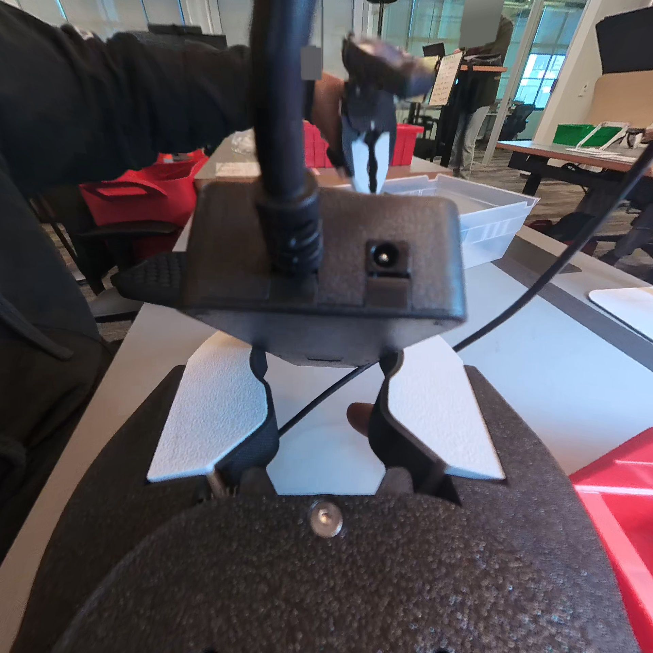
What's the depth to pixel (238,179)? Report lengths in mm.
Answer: 729 mm
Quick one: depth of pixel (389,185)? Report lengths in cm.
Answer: 52 cm
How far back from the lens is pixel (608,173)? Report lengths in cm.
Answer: 142 cm
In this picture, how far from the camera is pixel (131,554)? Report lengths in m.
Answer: 0.05 m
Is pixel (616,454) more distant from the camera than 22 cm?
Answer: no
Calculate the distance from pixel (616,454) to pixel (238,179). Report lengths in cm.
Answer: 84 cm
